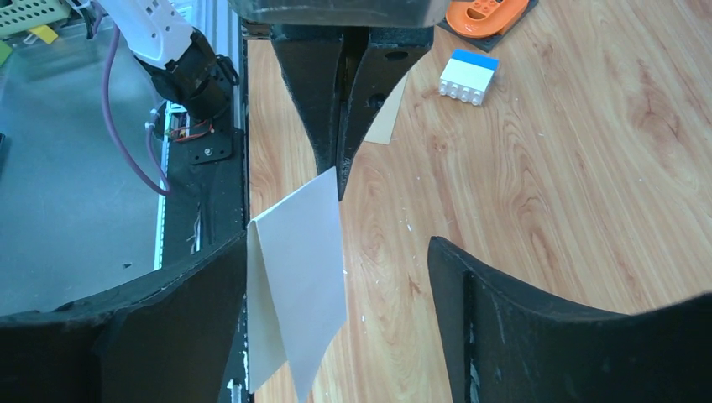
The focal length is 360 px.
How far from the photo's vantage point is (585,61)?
20.14 inches

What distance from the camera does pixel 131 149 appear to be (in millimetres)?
576

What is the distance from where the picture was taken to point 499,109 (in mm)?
503

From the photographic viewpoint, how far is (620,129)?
0.47m

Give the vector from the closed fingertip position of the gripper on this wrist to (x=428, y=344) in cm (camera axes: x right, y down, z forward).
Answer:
(9.2, 14.6, 25.6)

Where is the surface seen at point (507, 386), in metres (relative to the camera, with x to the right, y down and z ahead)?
(0.031, 0.037, 0.072)

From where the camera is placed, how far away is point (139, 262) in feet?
1.63

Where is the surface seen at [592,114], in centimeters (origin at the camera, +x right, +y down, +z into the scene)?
(32.3, -11.4, 48.0)

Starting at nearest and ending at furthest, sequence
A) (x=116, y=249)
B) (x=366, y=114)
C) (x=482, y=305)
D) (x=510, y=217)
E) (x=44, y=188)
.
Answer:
1. (x=482, y=305)
2. (x=366, y=114)
3. (x=510, y=217)
4. (x=116, y=249)
5. (x=44, y=188)

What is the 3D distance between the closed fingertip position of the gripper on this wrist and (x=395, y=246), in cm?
31.2

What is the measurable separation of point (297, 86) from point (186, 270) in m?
0.08

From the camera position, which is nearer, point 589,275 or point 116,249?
point 589,275

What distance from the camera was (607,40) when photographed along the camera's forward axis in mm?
520

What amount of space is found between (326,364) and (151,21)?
431mm

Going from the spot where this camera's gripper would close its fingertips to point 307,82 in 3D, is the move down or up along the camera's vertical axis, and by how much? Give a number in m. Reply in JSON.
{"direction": "up", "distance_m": 0.062}

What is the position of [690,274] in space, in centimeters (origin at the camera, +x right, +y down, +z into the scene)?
(37.1, 8.2, 39.2)

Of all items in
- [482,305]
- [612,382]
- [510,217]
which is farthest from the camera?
[510,217]

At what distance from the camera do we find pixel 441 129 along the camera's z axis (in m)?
0.51

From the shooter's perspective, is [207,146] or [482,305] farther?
[207,146]

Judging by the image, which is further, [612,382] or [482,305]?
[482,305]

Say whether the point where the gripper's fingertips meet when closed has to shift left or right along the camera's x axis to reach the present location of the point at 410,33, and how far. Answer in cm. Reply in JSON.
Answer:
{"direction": "right", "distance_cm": 2.5}

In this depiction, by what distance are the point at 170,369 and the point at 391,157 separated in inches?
17.36

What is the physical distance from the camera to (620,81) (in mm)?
491

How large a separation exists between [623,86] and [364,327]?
47.5cm

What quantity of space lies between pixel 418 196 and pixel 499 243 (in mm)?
114

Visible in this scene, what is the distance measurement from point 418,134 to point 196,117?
33.6cm

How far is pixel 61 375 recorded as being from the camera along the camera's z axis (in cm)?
5.5
